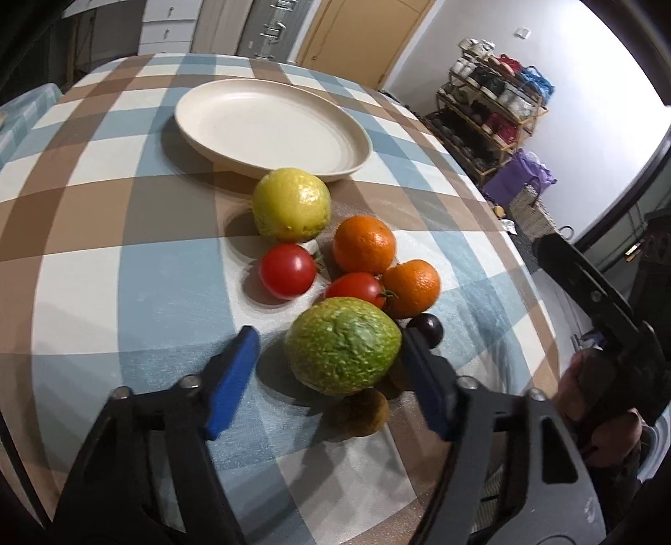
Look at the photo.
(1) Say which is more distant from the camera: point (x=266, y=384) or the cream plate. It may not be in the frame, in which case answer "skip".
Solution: As for point (x=266, y=384) and the cream plate, the farther away is the cream plate.
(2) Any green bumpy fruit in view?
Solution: yes
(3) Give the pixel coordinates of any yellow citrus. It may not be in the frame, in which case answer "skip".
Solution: (x=292, y=204)
